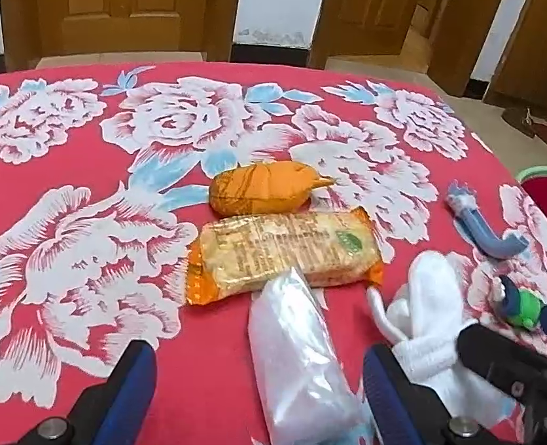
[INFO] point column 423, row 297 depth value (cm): 16
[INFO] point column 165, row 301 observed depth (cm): 18
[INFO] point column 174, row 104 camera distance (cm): 31
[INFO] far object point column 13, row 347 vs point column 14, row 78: point column 14, row 78
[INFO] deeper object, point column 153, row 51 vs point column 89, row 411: point column 153, row 51
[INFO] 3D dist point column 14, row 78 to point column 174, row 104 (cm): 18
